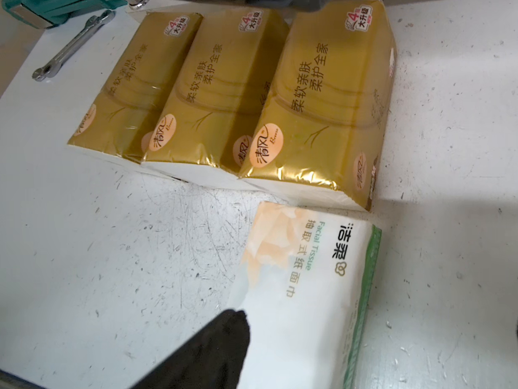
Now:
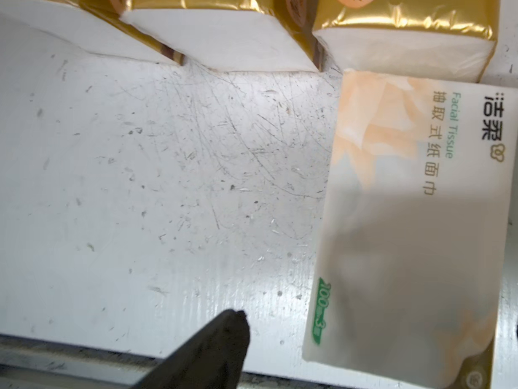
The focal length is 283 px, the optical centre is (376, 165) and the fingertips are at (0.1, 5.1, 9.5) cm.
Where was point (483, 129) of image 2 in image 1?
[334, 250]
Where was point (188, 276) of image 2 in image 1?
[151, 346]
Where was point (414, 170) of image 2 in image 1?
[284, 277]
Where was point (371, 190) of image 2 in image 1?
[254, 289]
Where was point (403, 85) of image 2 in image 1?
[290, 214]
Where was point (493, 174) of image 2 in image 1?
[334, 285]
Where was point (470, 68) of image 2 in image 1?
[346, 201]
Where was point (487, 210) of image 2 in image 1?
[324, 314]
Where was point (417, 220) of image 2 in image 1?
[278, 316]
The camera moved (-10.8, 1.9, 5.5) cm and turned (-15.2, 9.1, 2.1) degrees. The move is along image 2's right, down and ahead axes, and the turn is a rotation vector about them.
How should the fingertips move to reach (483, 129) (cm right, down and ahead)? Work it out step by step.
Match in image 1: (334, 250)
Lens distortion: small
With the camera's turn undone = (334, 250) rotated by (15.2, -9.1, -2.1) degrees = (291, 176)
Disparity in x = 291 - 483 = -192 px
Pixels from centre = 291 - 376 = -85 px
Depth = (focal length * move right - pixels from centre * move ahead) / disparity = (283 * (-10.8) - (-85) * 5.5) / (-192) = (-3056.4 - (-467.5)) / (-192) = -2588.9 / (-192) = 13.5 cm
Right of the camera = (x - centre x) * depth / focal length = (483 - 376) * 13.5 / 283 = 5.1 cm
Down from the camera = (y - centre y) * depth / focal length = (129 - 165) * 13.5 / 283 = -1.7 cm
From the fingertips = (right, down, depth) - fingertips = (5.1, -1.7, 13.5) - (0.1, 5.1, 9.5) = (5.0, -6.8, 4.0) cm
Between the fingers? no
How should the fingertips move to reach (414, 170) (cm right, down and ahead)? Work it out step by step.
Match in image 1: (284, 277)
Lens distortion: small
With the camera's turn undone = (284, 277) rotated by (15.2, -9.1, -2.1) degrees = (242, 205)
Disparity in x = 242 - 414 = -172 px
Pixels from centre = 242 - 376 = -134 px
Depth = (focal length * move right - pixels from centre * move ahead) / disparity = (283 * (-10.8) - (-134) * 5.5) / (-172) = (-3056.4 - (-737)) / (-172) = -2319.4 / (-172) = 13.5 cm
Right of the camera = (x - centre x) * depth / focal length = (414 - 376) * 13.5 / 283 = 1.8 cm
Down from the camera = (y - centre y) * depth / focal length = (170 - 165) * 13.5 / 283 = 0.2 cm
From the fingertips = (right, down, depth) - fingertips = (1.8, 0.2, 13.5) - (0.1, 5.1, 9.5) = (1.7, -4.9, 4.0) cm
Between the fingers? no
